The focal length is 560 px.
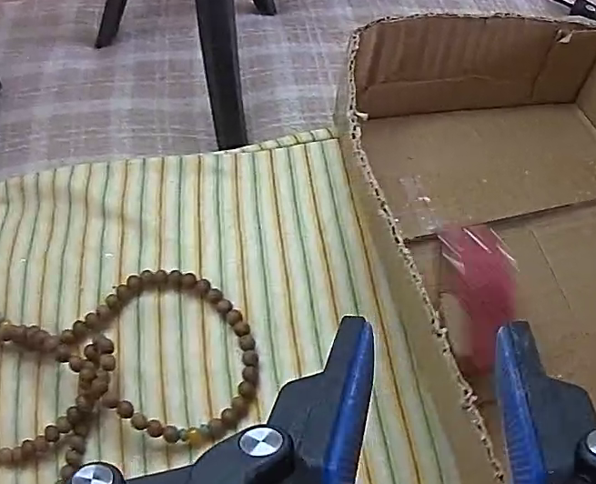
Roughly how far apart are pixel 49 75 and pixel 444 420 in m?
0.288

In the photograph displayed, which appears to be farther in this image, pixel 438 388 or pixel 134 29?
pixel 134 29

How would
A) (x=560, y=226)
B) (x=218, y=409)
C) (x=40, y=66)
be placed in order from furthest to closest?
1. (x=40, y=66)
2. (x=560, y=226)
3. (x=218, y=409)

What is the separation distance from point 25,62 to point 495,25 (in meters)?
0.284

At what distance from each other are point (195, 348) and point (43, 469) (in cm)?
8.3

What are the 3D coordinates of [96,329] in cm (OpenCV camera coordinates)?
(-8.6, 3.7, 22.5)

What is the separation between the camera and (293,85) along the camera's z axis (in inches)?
12.39

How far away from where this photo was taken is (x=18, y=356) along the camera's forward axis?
0.217 metres

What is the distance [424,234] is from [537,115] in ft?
0.395

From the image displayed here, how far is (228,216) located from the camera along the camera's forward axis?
260 mm

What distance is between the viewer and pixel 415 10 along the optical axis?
0.365 m

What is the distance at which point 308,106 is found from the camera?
306mm

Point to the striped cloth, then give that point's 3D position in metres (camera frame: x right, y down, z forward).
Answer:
(156, 239), at (-0.064, 0.000, 0.250)

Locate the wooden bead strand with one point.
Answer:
[93,376]

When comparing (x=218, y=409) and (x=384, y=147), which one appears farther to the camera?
(x=384, y=147)

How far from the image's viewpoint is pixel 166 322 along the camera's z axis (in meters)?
0.230

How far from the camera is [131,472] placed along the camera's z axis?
0.196 m

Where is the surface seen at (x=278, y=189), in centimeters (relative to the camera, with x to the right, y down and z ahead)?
(-0.9, -2.5, 27.1)

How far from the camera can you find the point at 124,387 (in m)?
0.214
